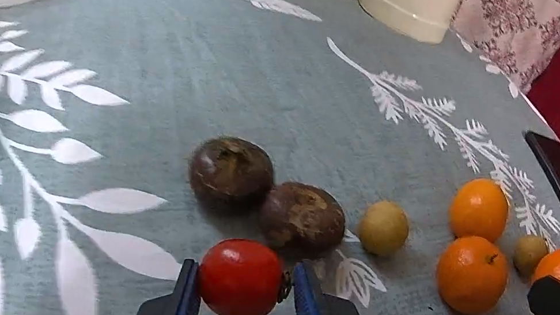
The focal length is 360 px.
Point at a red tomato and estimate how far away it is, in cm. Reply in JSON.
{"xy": [240, 273], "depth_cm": 10.8}
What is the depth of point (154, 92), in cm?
22.1
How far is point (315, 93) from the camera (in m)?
0.247
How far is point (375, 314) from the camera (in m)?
0.147
